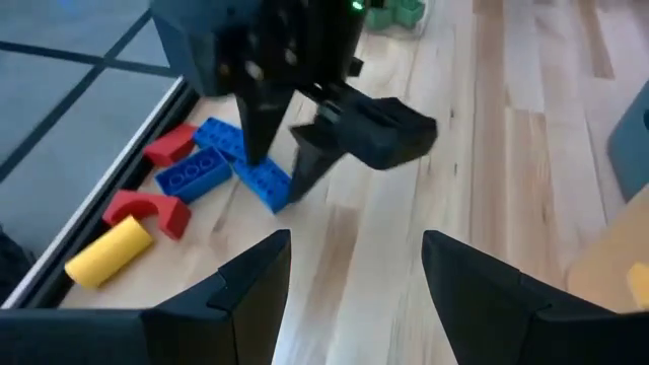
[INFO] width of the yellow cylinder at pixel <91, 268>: 29 mm
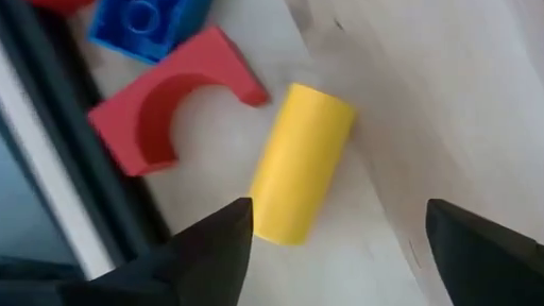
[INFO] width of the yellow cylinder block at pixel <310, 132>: 29 mm
